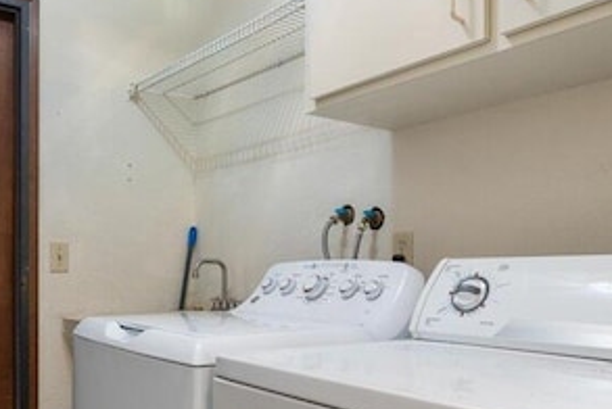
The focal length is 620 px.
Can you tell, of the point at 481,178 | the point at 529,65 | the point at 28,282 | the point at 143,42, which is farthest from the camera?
the point at 143,42

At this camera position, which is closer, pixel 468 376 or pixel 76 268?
pixel 468 376

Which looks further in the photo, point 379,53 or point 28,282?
point 28,282

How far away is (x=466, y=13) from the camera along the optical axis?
50.5 inches

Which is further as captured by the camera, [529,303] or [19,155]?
[19,155]

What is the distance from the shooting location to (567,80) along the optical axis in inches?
57.2

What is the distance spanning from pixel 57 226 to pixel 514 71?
170 centimetres

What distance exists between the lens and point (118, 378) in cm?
126

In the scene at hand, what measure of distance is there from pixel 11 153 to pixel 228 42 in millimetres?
914

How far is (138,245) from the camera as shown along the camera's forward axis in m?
2.54

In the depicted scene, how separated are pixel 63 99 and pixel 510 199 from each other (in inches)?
66.3

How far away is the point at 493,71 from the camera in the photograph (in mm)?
1392

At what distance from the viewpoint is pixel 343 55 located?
1541 mm

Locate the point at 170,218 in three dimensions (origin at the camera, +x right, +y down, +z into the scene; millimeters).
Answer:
(-590, 65, 2658)

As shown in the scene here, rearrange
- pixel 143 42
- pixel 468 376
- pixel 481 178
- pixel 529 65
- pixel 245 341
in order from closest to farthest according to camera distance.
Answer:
pixel 468 376, pixel 245 341, pixel 529 65, pixel 481 178, pixel 143 42

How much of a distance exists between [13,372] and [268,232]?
3.57 ft

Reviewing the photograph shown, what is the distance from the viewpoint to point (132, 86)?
101 inches

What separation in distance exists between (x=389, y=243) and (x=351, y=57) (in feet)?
1.96

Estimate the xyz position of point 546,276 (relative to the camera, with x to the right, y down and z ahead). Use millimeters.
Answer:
(469, 147, 1247)

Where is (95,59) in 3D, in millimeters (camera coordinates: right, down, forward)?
(-842, -566, 2498)

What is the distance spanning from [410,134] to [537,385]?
3.74 feet

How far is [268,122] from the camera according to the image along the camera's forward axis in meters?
2.36

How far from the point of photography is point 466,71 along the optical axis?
4.55ft
